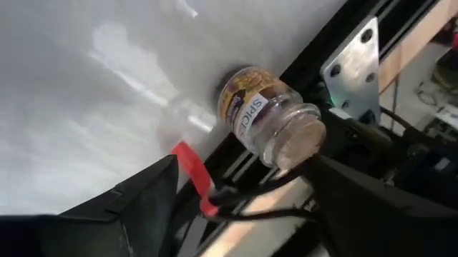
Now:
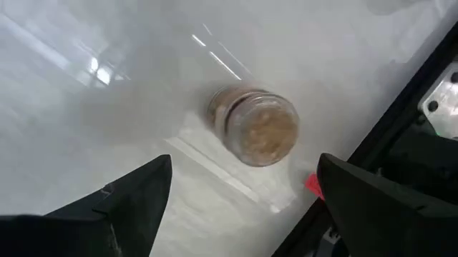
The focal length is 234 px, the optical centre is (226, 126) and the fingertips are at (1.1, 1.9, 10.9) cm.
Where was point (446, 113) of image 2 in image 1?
[346, 76]
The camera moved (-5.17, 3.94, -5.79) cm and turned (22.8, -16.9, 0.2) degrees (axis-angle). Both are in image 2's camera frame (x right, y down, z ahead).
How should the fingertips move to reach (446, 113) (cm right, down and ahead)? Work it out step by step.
Match in image 1: (346, 76)
Lens distortion: small
Without the rotation = (346, 76) rotated by (-22.8, 16.9, -0.2) degrees = (451, 170)
Parallax in y = 170 − 113 = 57 px
Pixels from centre = 170 − 126 = 44 px
Depth = (focal length × move down − pixels from centre × move ahead) / parallax = (234 × 3.94 − 44 × (-5.79)) / 57 = (921.96 − (-254.76)) / 57 = 1176.72 / 57 = 20.6 cm
Right of the camera ≈ 19.6 cm
Down from the camera ≈ -1.2 cm
From the fingertips = (right, down, depth) − fingertips = (19.6, -1.2, 20.6) − (1.1, 1.9, 10.9) = (18.5, -3.1, 9.7) cm
Between the fingers? no
